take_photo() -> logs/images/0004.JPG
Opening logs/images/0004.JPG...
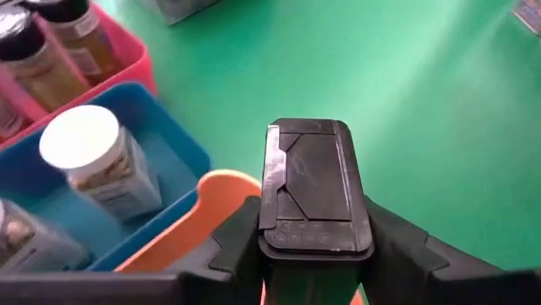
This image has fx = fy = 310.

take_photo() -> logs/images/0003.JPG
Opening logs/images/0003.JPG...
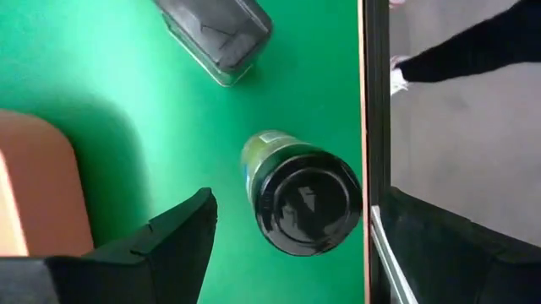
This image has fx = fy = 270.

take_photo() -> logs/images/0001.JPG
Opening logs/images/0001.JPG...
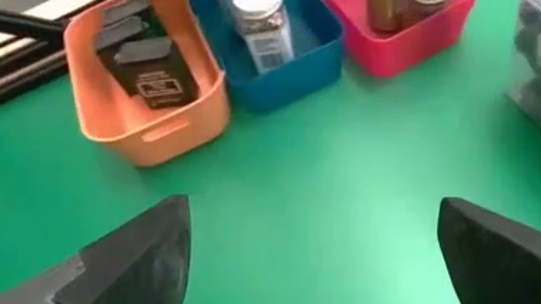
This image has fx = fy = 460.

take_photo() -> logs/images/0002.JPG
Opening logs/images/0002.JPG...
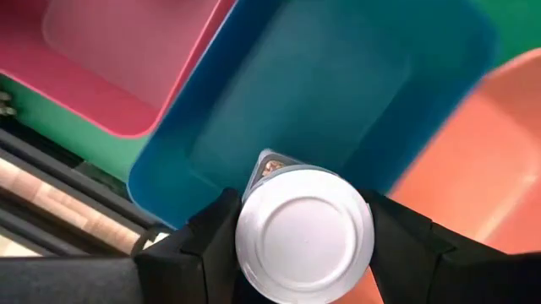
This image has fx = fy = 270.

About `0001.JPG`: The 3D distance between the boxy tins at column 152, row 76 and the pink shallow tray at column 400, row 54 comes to 10 in.
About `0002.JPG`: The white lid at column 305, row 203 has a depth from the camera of 3 in.
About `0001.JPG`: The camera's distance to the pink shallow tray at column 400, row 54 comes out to 18 in.
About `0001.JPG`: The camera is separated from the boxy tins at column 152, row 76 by 19 in.
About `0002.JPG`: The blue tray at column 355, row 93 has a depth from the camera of 8 in.
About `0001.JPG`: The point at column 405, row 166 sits 17 in from the camera.
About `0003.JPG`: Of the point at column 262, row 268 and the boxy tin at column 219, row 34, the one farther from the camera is the point at column 262, row 268.
